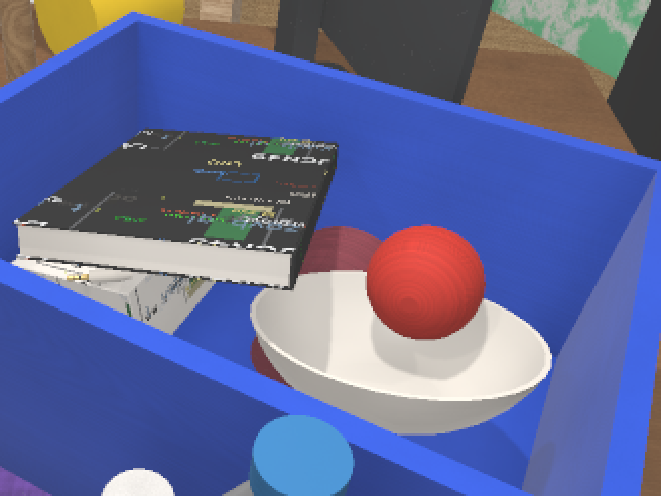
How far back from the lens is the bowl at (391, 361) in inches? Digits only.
18.4
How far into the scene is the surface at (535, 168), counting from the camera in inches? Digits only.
20.5
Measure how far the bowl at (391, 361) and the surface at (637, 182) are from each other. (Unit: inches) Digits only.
7.4
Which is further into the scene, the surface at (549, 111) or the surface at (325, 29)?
surface at (549, 111)
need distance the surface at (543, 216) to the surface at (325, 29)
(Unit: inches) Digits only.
12.3
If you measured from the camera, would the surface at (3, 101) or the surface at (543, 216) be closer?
surface at (3, 101)
